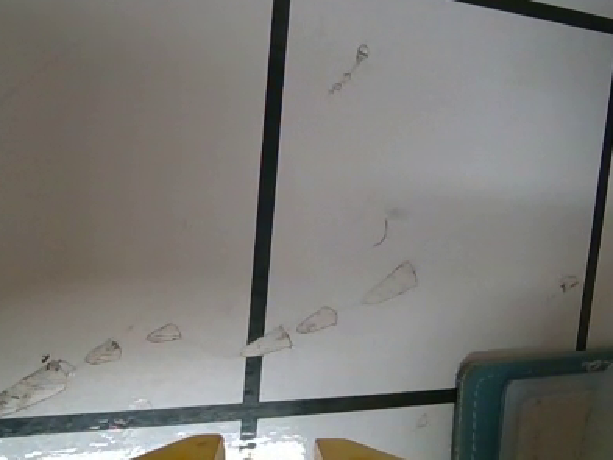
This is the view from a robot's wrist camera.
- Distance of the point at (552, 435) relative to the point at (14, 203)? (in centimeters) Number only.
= 15.0
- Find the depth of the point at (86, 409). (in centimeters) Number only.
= 12.4
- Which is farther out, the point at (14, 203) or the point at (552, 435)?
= point at (552, 435)
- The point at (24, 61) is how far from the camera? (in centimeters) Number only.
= 11.2
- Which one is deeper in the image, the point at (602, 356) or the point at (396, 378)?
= point at (602, 356)
